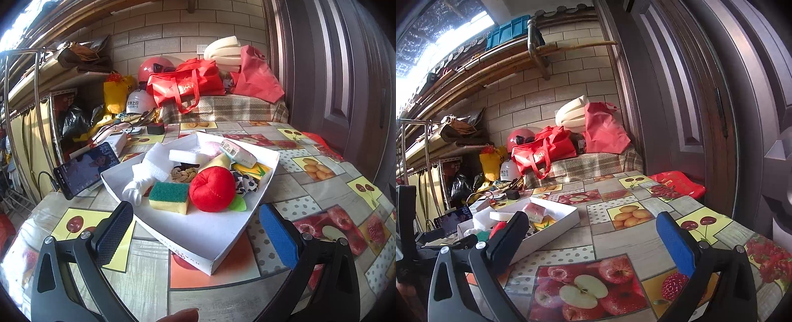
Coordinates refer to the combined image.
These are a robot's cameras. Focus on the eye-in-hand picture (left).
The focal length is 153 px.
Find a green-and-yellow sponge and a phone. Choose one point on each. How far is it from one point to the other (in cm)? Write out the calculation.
Green-and-yellow sponge: pixel (169, 197), depth ≈ 21.4 cm
Phone: pixel (85, 169), depth ≈ 26.6 cm
Offset in the image plane ≈ 20.2 cm
Depth offset = 26.6 − 21.4 = 5.2 cm
Total distance = √(offset in the image plane² + depth offset²) = √(20.2² + 5.2²) = 20.9 cm
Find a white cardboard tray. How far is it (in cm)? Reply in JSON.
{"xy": [198, 238], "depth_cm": 18.3}
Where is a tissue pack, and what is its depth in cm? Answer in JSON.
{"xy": [237, 155], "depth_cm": 26.2}
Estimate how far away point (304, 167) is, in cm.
33.2
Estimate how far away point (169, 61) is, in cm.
82.0
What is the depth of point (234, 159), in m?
0.265
